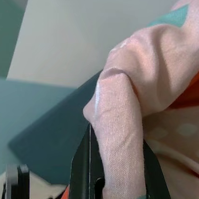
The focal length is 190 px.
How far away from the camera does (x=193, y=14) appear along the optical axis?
0.288 feet

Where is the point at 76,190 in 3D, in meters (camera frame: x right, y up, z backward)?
(-0.008, -0.030, -0.064)

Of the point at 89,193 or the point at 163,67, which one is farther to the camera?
the point at 163,67

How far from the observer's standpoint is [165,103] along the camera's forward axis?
0.282 feet

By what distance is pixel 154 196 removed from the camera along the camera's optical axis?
62 mm

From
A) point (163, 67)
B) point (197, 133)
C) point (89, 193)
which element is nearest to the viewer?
point (89, 193)

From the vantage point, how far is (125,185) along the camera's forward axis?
0.062 m

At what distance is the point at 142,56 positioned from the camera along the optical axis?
81 millimetres

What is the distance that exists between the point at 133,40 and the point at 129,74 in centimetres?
2.2

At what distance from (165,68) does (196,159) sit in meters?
0.051

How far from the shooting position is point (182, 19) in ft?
0.298

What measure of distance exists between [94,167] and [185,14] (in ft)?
0.266

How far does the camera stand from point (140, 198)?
0.062 m

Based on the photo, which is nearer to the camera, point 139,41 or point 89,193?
point 89,193

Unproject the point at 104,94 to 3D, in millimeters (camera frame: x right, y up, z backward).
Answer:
(2, 2, -72)

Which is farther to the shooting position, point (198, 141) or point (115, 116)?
point (198, 141)

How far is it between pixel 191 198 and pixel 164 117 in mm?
40

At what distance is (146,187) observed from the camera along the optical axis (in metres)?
0.064

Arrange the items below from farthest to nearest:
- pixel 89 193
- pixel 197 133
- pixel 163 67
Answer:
1. pixel 197 133
2. pixel 163 67
3. pixel 89 193

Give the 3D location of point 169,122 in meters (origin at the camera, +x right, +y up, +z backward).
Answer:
(0.038, -0.012, -0.106)

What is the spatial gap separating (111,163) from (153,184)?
1.5 centimetres

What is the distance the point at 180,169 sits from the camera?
95mm
